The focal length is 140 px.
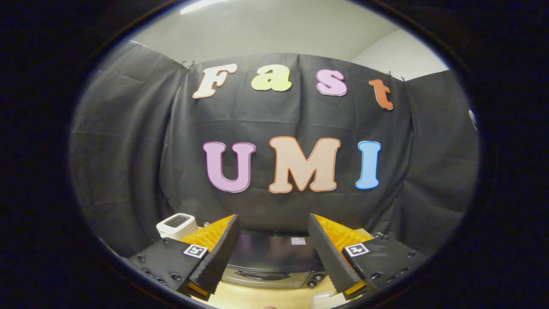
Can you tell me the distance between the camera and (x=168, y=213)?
0.716 metres

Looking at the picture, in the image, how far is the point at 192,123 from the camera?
2.345 ft

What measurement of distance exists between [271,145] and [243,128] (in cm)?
18.3

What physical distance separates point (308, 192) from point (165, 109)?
1.084 meters

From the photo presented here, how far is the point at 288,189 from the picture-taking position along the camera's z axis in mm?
705

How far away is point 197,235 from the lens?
8.4 cm

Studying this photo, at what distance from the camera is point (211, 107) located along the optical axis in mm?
709

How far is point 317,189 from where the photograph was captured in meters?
0.701

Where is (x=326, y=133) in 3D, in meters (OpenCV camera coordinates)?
(0.257, -0.159, 0.698)

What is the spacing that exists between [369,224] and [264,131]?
957 millimetres

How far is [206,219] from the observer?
73.5 centimetres

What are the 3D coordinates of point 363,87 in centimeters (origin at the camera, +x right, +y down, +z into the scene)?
(57.1, -55.1, 68.7)

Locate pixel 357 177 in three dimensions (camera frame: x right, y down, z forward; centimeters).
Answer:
(44.7, 11.5, 69.8)

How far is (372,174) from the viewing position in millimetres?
694

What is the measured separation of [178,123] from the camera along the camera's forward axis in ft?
2.343

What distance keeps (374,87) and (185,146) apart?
4.371 feet

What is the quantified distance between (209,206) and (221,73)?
0.976 meters

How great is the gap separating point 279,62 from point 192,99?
625 millimetres
